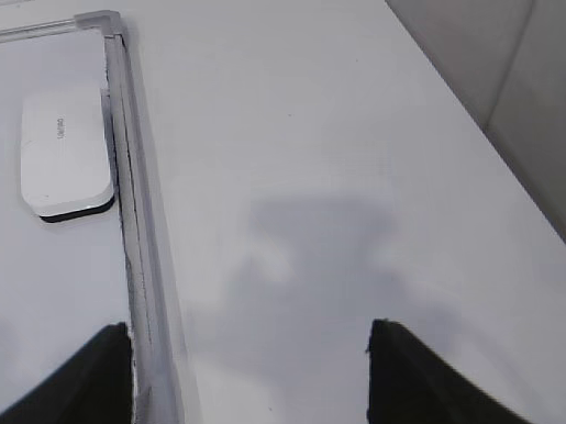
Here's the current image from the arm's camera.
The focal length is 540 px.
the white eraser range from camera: 38.1 cm
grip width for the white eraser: 6.1 cm
